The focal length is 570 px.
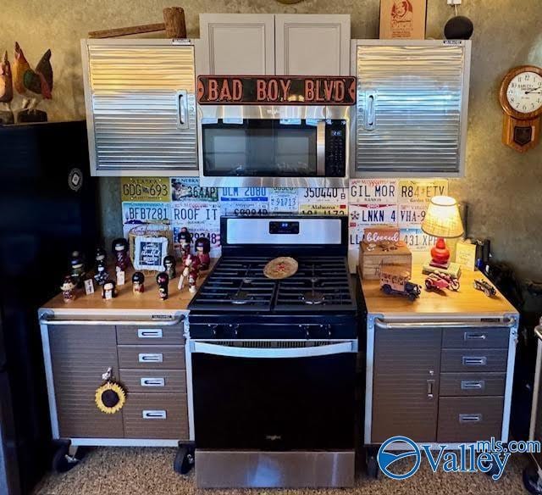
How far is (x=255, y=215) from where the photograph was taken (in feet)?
10.1

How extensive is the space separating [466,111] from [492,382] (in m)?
1.24

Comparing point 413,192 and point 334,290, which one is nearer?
point 334,290

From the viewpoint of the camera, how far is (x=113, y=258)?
10.4 ft

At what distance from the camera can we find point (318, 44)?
2.58 metres

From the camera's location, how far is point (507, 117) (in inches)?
114

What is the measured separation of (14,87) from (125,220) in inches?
34.1

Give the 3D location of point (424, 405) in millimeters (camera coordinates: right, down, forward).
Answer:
(685, 704, 2553)

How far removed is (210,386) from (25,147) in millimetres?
1264

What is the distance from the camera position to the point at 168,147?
9.04 feet

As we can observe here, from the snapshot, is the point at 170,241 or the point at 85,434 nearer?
the point at 85,434

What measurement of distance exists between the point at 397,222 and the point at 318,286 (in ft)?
2.33

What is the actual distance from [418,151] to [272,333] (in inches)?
44.4

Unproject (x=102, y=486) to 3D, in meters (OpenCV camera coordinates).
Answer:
(-0.75, 1.07, 2.57)

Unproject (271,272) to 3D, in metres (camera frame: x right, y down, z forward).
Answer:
(0.00, 0.12, 2.79)

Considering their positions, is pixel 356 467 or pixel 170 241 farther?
pixel 170 241

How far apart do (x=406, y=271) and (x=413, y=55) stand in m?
0.99

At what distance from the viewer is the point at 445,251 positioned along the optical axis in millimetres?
2922

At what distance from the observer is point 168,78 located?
2666mm

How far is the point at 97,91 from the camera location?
269 cm

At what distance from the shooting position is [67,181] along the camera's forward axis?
108 inches
